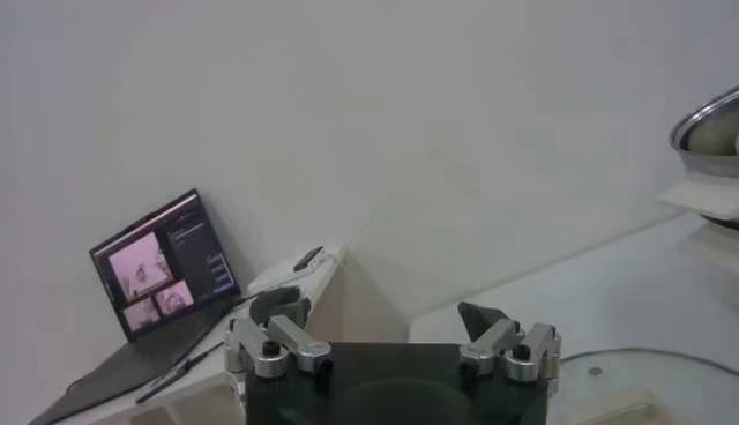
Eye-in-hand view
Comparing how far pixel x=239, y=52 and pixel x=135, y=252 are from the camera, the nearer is pixel x=239, y=52.
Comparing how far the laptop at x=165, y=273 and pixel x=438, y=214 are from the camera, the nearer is pixel x=438, y=214.
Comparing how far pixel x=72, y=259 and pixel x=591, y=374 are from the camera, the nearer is pixel x=591, y=374.
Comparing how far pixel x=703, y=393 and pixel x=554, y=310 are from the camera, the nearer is pixel x=703, y=393.
